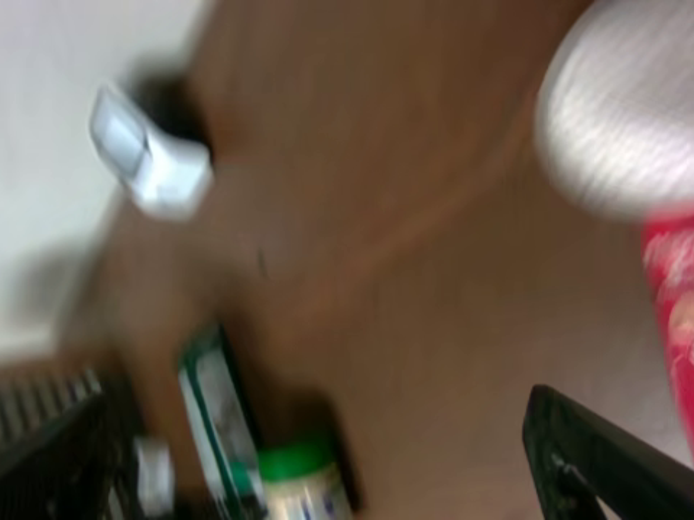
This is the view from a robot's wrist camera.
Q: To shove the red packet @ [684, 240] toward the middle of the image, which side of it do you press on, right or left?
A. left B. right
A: B
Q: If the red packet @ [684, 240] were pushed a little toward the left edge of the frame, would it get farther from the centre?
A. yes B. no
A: B
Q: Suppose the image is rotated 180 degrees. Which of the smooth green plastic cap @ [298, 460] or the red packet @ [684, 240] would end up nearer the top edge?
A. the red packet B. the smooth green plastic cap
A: B
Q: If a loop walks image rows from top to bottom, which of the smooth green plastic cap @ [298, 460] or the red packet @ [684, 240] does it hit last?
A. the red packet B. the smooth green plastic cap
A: B
